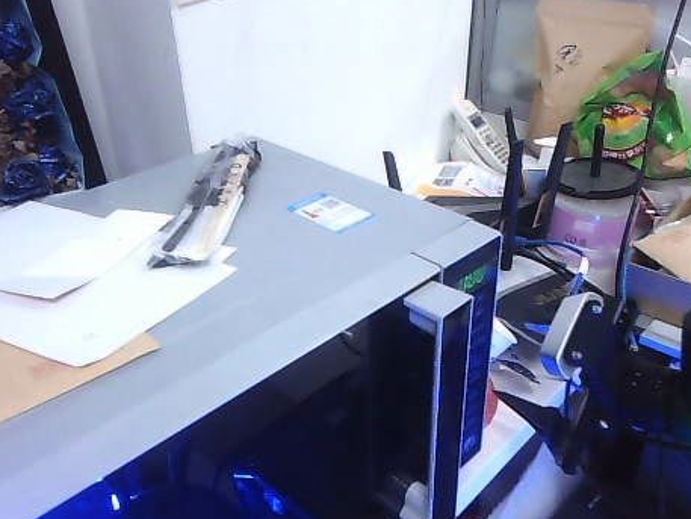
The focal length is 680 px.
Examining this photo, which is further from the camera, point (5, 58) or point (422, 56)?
point (422, 56)

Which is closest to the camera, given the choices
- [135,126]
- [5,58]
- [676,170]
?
[5,58]

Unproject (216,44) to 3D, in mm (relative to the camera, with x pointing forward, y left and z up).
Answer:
(809, 151, 252)

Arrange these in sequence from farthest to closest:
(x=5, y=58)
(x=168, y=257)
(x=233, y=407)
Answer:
(x=5, y=58), (x=168, y=257), (x=233, y=407)

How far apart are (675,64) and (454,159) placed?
1.258ft

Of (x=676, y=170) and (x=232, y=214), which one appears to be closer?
(x=232, y=214)

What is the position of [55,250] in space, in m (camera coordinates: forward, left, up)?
(0.516, 0.217, 0.007)

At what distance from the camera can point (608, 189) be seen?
0.994 metres

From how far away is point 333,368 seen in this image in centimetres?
49.4

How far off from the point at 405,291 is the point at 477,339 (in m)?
0.126

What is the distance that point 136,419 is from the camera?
36.7 centimetres

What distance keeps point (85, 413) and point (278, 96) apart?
620 mm

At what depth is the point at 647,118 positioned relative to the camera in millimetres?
1036

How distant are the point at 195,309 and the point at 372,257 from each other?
0.447ft

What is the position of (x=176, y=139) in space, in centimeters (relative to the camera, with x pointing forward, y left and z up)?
(85.0, 20.9, 14.8)

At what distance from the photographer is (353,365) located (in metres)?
0.511

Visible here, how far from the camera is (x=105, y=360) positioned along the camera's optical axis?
1.331 ft

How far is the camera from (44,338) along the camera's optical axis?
42.2 centimetres

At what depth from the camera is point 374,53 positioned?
3.367 feet

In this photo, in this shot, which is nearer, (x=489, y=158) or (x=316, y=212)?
(x=316, y=212)

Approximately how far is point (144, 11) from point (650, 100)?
0.740 m

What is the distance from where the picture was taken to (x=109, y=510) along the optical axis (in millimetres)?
353

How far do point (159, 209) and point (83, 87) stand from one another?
1.358ft
